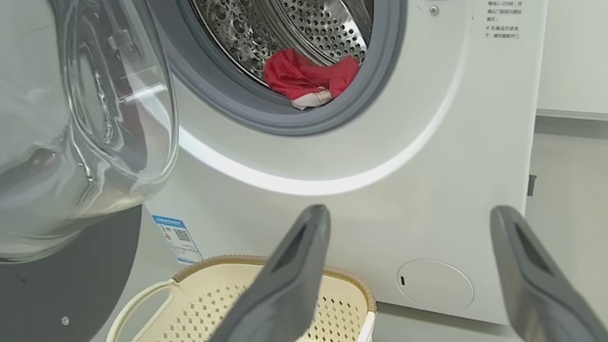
I need to know: is the spot at (399, 125) over 28 inches from the camera? Write 1 for yes and 0 for no.
0
What's the distance from my viewpoint to the spot at (475, 69)? Reply in plain English.
The image puts the spot at (475, 69) at a depth of 13.2 inches.
camera distance: the spot at (586, 150) less than the spot at (596, 268)? Write 1 for yes and 0 for no.
0
Where along the depth axis is the spot at (375, 234), counting from the camera? Reply in plain English.
The distance from the camera to the spot at (375, 234) is 19.7 inches.
i need the depth for the spot at (426, 251)
Reply in plain English.
In this image, the depth of the spot at (426, 251) is roughly 18.9 inches.
Tell me the distance from the viewpoint to the spot at (385, 200). Reply in plain English.
In this image, the depth of the spot at (385, 200) is roughly 18.2 inches.
How far apart, point to point, are the spot at (596, 268) and the spot at (475, 69)? Reply in plain English.
The spot at (596, 268) and the spot at (475, 69) sit about 17.8 inches from each other.
